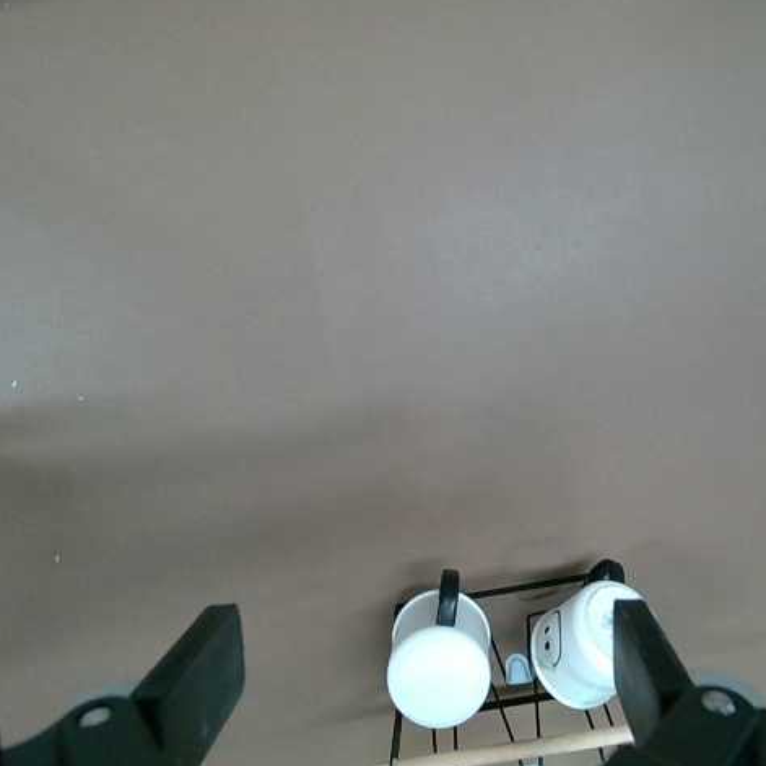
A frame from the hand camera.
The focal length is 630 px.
[request] The cup @ (x=439, y=672): how wide?
[reply] About 0.082 meters across.
